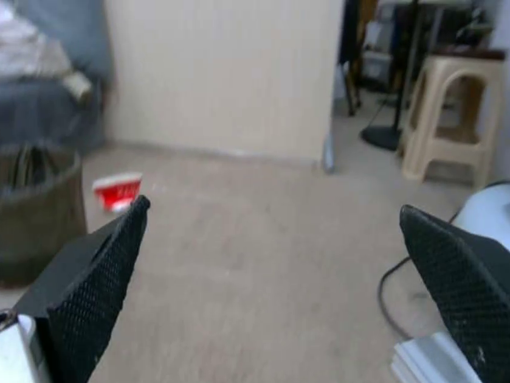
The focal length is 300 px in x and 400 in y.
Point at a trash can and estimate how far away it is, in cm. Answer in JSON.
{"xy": [17, 214], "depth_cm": 51.8}
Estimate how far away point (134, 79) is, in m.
1.532
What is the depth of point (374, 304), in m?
0.751
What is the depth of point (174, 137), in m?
1.606
